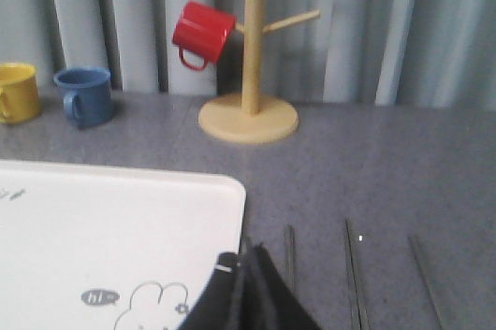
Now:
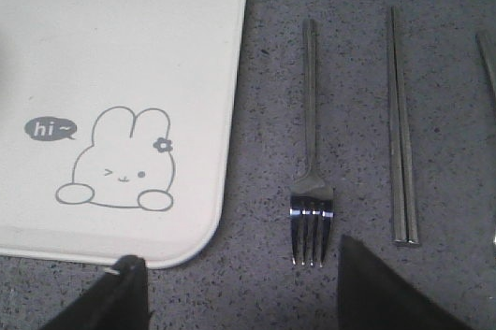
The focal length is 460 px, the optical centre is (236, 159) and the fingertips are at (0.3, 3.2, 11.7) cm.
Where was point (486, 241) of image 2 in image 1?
out of view
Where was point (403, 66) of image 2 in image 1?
[357, 257]
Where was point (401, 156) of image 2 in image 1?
[359, 318]
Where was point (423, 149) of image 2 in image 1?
[375, 313]
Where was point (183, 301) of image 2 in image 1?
out of view
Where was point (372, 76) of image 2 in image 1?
[335, 263]
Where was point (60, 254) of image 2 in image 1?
out of view
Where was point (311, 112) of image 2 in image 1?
[291, 287]
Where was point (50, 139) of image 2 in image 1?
[98, 305]
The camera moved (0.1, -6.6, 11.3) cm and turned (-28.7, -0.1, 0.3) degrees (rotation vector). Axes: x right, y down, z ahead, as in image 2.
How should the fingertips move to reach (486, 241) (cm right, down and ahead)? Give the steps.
Match in image 1: out of view, so can't triangulate
Depth by eye ≈ 25.9 cm
Right of the camera ≈ 13.9 cm
Down from the camera ≈ 4.6 cm
From the fingertips = (right, down, depth) - fingertips = (13.9, 4.6, 25.9) - (0.3, 3.2, 11.7) = (13.6, 1.4, 14.2) cm
Between the fingers? no
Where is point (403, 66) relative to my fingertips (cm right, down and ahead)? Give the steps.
Match in image 1: (357, 257)
Lens distortion: small
Corrected for the turn = (357, 257) rotated by (28.7, 0.1, -0.3) degrees = (360, 21)
Shift in y = 21 - 66 = -45 px
Pixels from centre = 21 - 159 = -138 px
Depth = (focal length * move down - pixels from centre * move ahead) / shift = (460 * (-6.6) - (-138) * 11.3) / (-45) = (-3036 - (-1559.4)) / (-45) = -1476.6 / (-45) = 32.8 cm
Right of the camera = (x - centre x) * depth / focal length = (403 - 236) * 32.8 / 460 = 11.9 cm
Down from the camera = (y - centre y) * depth / focal length = (66 - 159) * 32.8 / 460 = -6.6 cm
From the fingertips = (right, down, depth) - fingertips = (11.9, -6.6, 32.8) - (0.3, 3.2, 11.7) = (11.6, -9.8, 21.1) cm
Between the fingers? no
